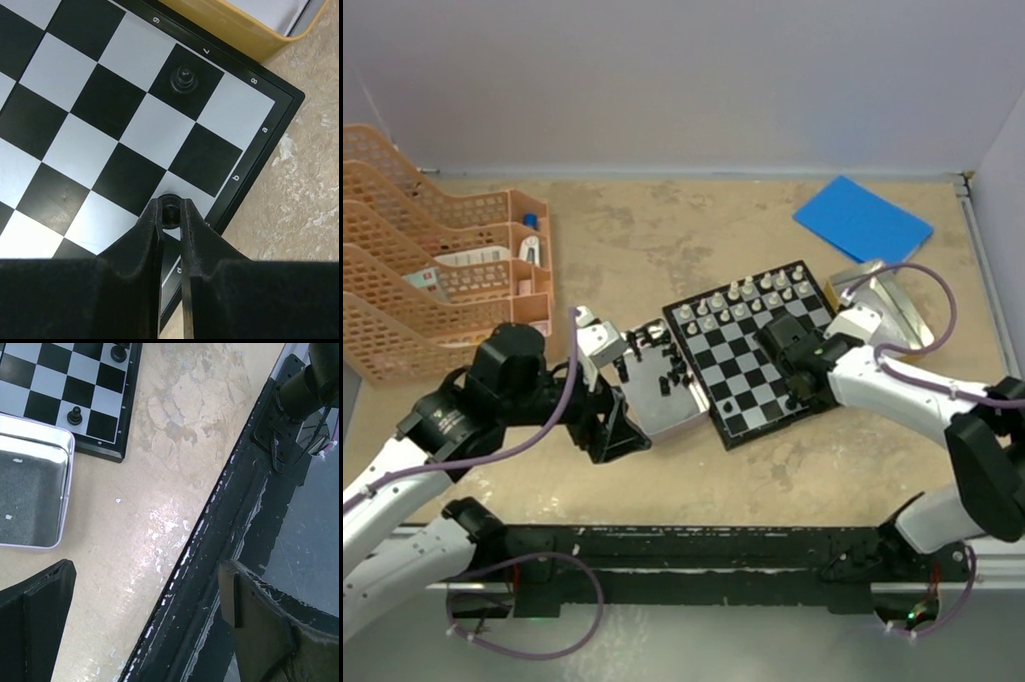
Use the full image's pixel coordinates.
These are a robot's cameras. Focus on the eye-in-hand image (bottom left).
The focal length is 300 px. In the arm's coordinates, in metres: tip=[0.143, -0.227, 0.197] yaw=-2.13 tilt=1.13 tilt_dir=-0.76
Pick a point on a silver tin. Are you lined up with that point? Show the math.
Silver tin: at (3, 505)
Where the gripper would land, going straight down: (87, 581)
Gap right in the picture: about -0.086 m
Gap up in the picture: about 0.069 m
Picture right, in the arm's axes = (cos(yaw), sin(yaw)) = (cos(-2.13), sin(-2.13)) = (-0.531, -0.848)
Picture up, in the arm's axes = (-sin(yaw), cos(yaw)) = (0.848, -0.531)
Move = gap right * picture right + gap up * picture up = -0.086 * (-0.531, -0.848) + 0.069 * (0.848, -0.531) = (0.104, 0.036) m
Goal = tip + move = (0.143, -0.227) + (0.104, 0.036) = (0.247, -0.191) m
Distance to move = sqrt(0.104^2 + 0.036^2) = 0.110 m
Lined up (within 0.02 m)? 0.110 >= 0.02, so no
